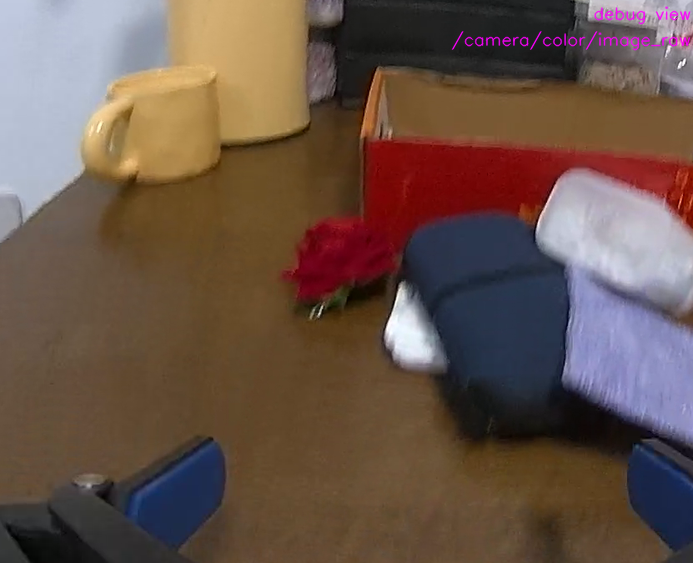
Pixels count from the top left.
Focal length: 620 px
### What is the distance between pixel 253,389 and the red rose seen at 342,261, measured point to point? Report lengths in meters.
approximately 0.077 metres

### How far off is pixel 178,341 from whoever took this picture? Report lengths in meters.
approximately 0.291 metres

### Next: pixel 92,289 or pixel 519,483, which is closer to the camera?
pixel 519,483

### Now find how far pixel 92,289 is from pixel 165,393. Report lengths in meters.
approximately 0.113 metres

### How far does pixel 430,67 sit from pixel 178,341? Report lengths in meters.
approximately 0.505 metres

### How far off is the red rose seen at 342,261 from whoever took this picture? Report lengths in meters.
approximately 0.297 metres

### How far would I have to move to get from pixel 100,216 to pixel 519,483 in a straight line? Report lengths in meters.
approximately 0.350 metres

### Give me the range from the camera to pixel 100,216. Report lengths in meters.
approximately 0.429 metres

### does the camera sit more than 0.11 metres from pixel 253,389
yes

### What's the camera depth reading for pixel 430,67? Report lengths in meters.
approximately 0.678 metres

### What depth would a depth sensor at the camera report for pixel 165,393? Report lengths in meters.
approximately 0.257 metres

